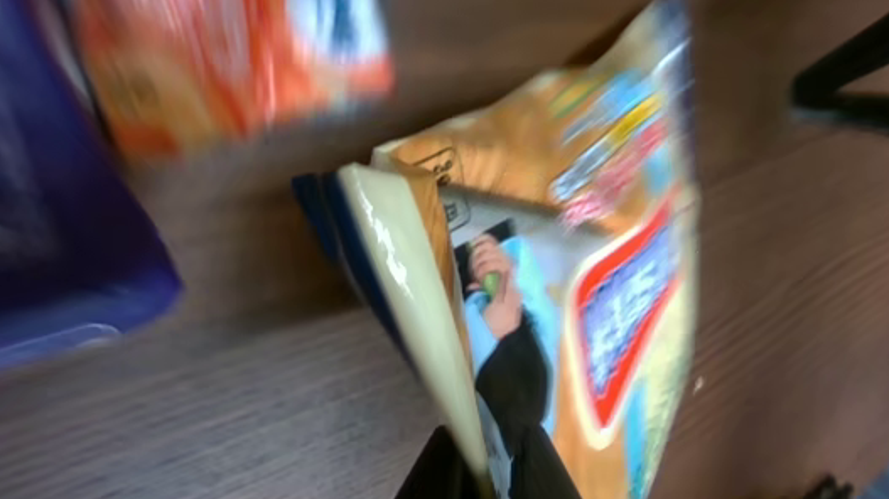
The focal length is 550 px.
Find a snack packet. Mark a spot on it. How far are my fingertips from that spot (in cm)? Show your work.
Where the fingertips would meet: pixel (474, 455), depth ≈ 9.5 cm
Snack packet: pixel (233, 41), depth ≈ 12.3 cm
Ahead = object depth - fingertip depth = 12.3 - 9.5 = 2.8 cm
Right of the fingertips ≈ -5.5 cm
Down from the fingertips ≈ -8.3 cm
Total distance = √(ahead² + right² + down²) = √(2.8² + (-5.5)² + (-8.3)²) = 10.3 cm
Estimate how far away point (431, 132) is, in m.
0.181
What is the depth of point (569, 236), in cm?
20.0
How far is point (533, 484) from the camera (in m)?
0.071
